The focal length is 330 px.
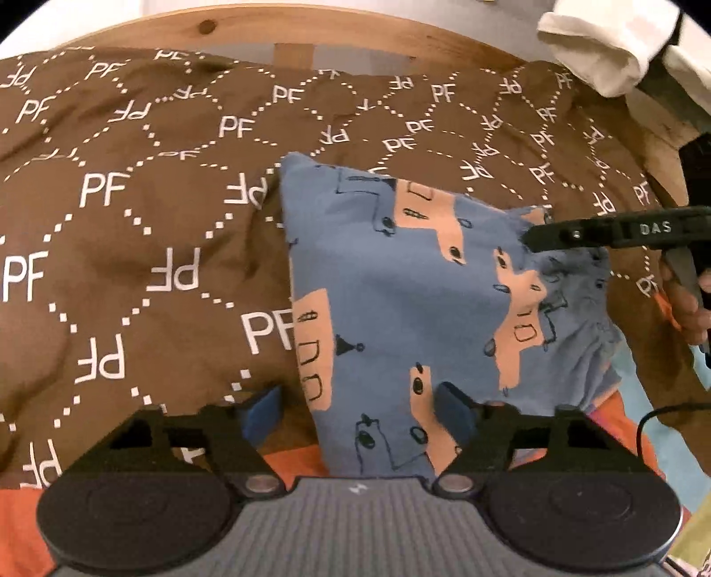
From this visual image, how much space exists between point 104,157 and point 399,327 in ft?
0.73

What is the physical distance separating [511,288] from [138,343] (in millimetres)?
203

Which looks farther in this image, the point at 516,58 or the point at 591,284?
the point at 516,58

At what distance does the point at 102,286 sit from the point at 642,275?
0.44 m

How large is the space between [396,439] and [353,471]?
0.075 ft

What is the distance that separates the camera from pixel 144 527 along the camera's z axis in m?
0.04

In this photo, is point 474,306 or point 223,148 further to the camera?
point 223,148

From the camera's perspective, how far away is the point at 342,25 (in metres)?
0.29

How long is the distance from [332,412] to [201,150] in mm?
219

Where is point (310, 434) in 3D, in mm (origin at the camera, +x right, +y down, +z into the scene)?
(-24, 61, 149)

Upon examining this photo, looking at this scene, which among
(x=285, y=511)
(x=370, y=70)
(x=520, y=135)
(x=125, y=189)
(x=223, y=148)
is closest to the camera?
(x=285, y=511)

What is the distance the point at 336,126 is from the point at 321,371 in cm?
27.0

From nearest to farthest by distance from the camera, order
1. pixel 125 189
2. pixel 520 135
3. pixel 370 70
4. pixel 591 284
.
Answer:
pixel 125 189, pixel 591 284, pixel 520 135, pixel 370 70

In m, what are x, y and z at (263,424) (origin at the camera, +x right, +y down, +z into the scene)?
(-0.034, 0.042, 0.110)

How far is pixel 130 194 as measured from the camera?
0.16 m

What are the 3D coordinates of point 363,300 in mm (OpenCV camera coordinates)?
(2, -3, 146)

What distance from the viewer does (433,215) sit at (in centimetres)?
17.7

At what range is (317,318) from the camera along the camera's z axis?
143mm

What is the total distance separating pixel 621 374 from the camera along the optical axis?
196 mm

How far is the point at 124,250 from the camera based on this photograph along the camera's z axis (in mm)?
149

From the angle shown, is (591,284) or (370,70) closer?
(591,284)

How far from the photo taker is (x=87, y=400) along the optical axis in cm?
11.8

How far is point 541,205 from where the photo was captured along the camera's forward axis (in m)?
0.25
